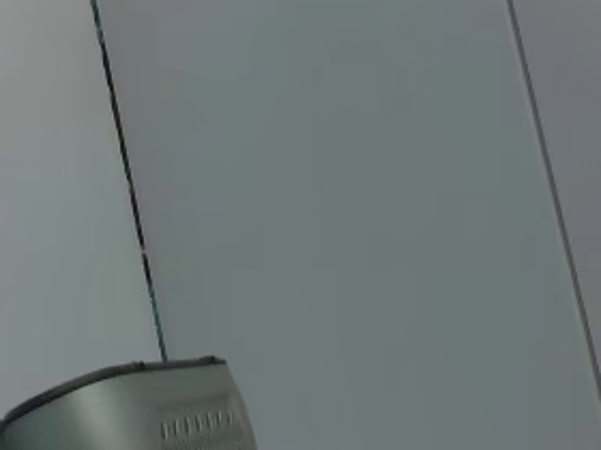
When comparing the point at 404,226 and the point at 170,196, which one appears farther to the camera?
the point at 170,196

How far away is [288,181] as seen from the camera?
0.883 metres

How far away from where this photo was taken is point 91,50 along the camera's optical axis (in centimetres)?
105.4

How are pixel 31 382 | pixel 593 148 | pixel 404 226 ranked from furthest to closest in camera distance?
pixel 31 382
pixel 404 226
pixel 593 148

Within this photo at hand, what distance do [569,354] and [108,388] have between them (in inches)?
15.51

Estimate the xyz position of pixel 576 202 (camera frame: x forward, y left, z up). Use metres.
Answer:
(0.687, -0.146, 0.012)

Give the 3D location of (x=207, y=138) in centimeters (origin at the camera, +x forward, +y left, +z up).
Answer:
(95.9, 6.8, 6.4)

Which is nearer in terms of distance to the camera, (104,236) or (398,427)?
(398,427)

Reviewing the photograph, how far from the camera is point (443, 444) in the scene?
2.538ft

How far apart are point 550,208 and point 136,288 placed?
1.356 feet

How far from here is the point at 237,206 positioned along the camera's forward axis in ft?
3.060

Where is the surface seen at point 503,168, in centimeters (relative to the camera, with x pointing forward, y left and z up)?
(72.9, -11.3, 3.2)

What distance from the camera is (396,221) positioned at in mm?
800

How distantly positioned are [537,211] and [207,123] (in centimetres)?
32.5

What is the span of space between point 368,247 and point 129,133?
0.300 meters

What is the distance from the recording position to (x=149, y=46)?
1019 millimetres

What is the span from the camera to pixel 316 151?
0.859 metres

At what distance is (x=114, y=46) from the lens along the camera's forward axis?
3.469 feet

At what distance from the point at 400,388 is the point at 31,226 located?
0.336 meters

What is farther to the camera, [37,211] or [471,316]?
[37,211]

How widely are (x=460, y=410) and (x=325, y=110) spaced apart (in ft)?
0.721

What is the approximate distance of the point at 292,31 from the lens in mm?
875

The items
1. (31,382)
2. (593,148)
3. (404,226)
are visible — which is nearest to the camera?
(593,148)
